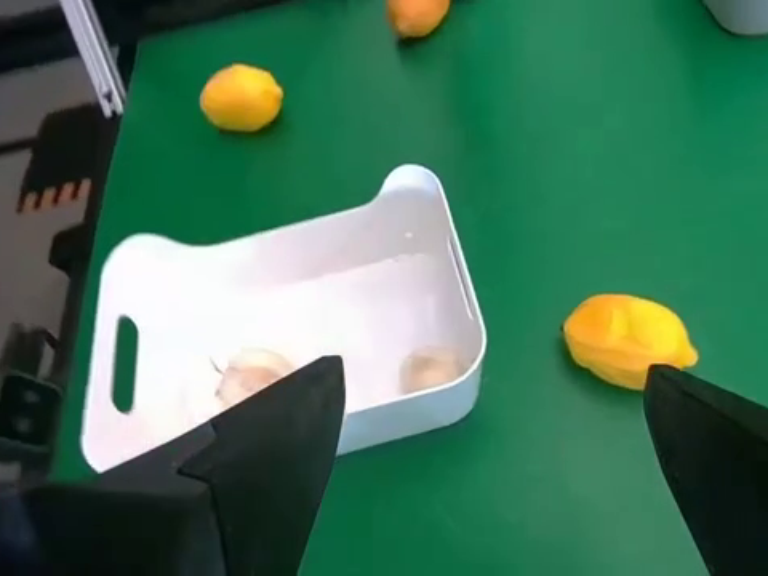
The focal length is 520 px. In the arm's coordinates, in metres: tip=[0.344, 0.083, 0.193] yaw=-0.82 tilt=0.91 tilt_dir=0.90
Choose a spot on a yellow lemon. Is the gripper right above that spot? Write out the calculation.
Yellow lemon: pixel (242, 95)
Spot straight below the gripper: (542, 511)
Gap right in the image ≈ -0.212 m
Gap up in the image ≈ 0.312 m
Image right, in the arm's axes = (cos(yaw), sin(yaw)) = (cos(-0.82), sin(-0.82)) = (0.682, -0.731)
Image up, in the arm's axes = (-sin(yaw), cos(yaw)) = (0.731, 0.682)
Move = gap right · image right + gap up · image up = -0.212 · (0.682, -0.731) + 0.312 · (0.731, 0.682) = (0.083, 0.368) m
Goal = tip + move = (0.344, 0.083) + (0.083, 0.368) = (0.427, 0.451) m
Distance to move = √(0.083² + 0.368²) = 0.377 m
Lined up (within 0.02 m)? 0.377 ≥ 0.02, so no
